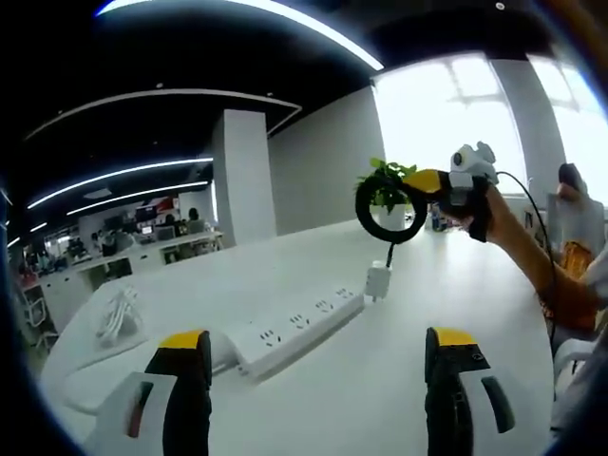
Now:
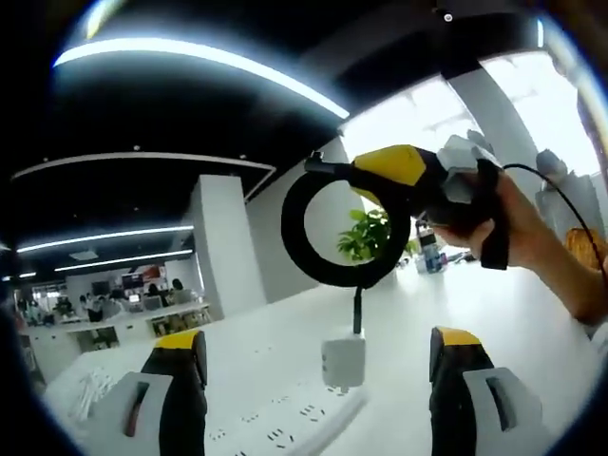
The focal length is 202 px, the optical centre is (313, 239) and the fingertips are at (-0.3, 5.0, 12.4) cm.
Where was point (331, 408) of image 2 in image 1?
[338, 305]
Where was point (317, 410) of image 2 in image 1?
[328, 305]
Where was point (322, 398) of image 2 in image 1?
[332, 298]
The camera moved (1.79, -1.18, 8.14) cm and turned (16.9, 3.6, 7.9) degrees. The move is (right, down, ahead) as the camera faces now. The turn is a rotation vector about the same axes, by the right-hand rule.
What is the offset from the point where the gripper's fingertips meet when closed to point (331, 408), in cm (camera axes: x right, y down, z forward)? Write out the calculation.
Match in image 1: (338, 305)
Lens distortion: too large to triangulate
Depth: about 15.0 cm
Right of the camera: about 1.8 cm
Down from the camera: about 17.2 cm
From the fingertips = (right, down, depth) - fingertips = (1.8, 17.2, 15.0) - (-0.3, 5.0, 12.4) = (2.1, 12.2, 2.6) cm
Between the fingers? no
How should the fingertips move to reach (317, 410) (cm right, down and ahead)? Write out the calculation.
Match in image 1: (328, 305)
Lens distortion: too large to triangulate
Depth: about 14.7 cm
Right of the camera: about 0.5 cm
Down from the camera: about 17.2 cm
From the fingertips = (right, down, depth) - fingertips = (0.5, 17.2, 14.7) - (-0.3, 5.0, 12.4) = (0.8, 12.2, 2.3) cm
Between the fingers? no
